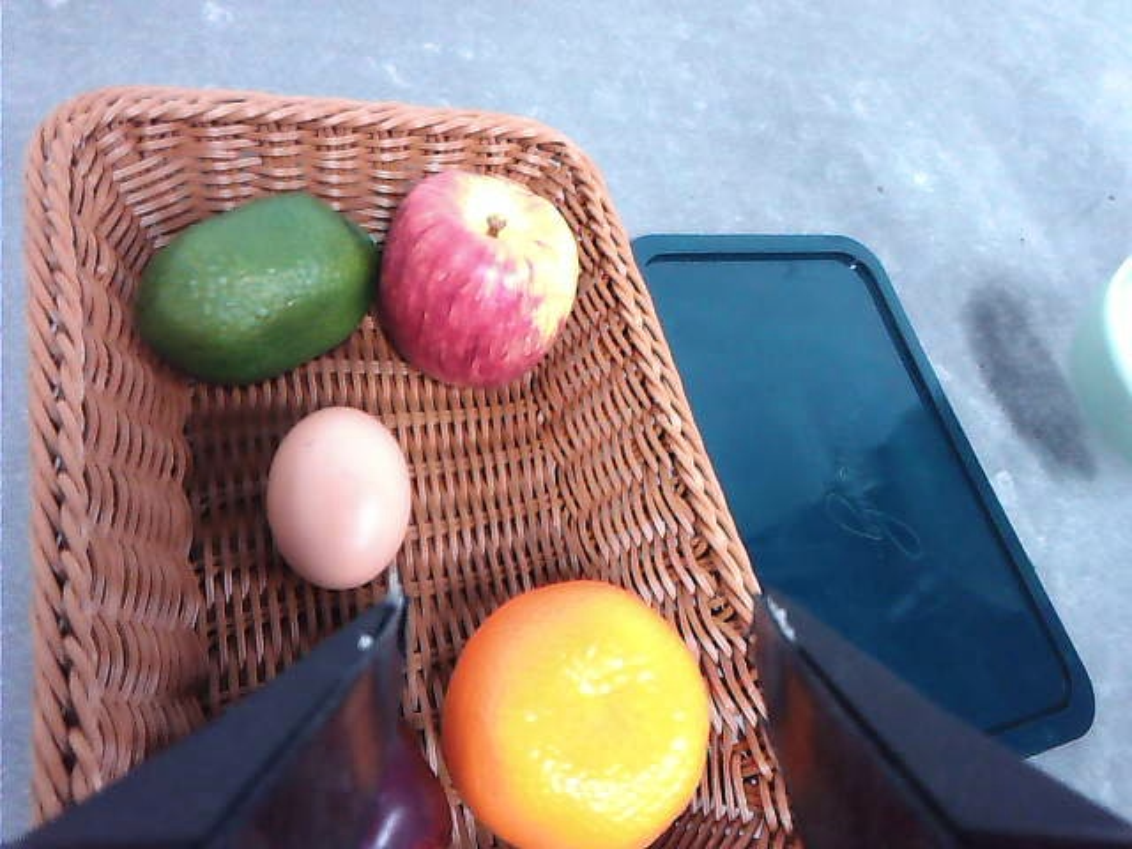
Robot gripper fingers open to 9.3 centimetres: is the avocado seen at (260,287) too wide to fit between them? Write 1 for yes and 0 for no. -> 0
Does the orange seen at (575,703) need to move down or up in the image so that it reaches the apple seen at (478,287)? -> Up.
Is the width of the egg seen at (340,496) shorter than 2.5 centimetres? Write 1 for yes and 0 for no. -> 0
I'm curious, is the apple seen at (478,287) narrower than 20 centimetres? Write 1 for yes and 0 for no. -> 1
